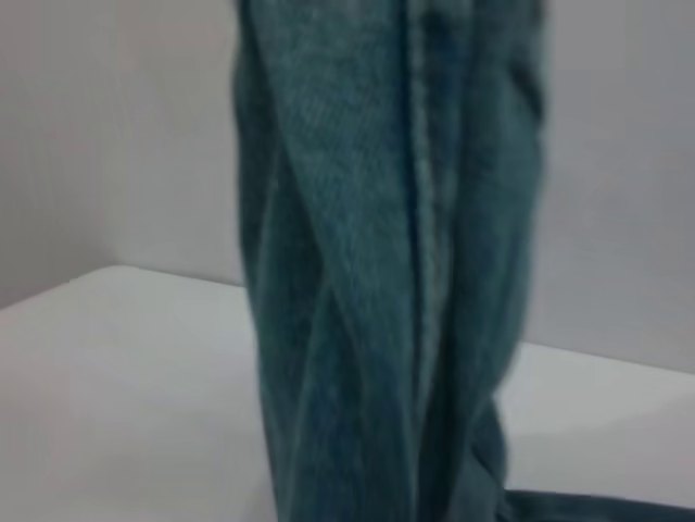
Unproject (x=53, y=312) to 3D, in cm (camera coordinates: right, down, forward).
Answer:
(-28.7, 4.8, 63.3)

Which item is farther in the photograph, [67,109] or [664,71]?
[67,109]

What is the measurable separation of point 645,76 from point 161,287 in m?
0.486

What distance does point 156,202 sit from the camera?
2.091 ft

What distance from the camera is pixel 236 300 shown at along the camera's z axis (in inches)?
23.64

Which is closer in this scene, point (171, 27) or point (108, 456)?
point (108, 456)

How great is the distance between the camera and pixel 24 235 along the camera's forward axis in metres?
0.775

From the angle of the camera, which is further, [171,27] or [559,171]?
[171,27]

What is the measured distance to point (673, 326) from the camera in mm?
385

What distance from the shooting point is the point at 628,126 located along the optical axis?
34.4 cm

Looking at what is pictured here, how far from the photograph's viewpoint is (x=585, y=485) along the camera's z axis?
0.321 m

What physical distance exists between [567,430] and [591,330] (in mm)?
78

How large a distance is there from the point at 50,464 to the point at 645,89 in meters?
0.395

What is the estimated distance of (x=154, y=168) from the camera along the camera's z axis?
0.618 m

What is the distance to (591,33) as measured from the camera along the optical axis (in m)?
0.333

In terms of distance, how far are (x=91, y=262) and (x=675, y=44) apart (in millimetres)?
618

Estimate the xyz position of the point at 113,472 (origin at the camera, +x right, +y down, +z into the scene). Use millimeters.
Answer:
(-140, 122, 386)
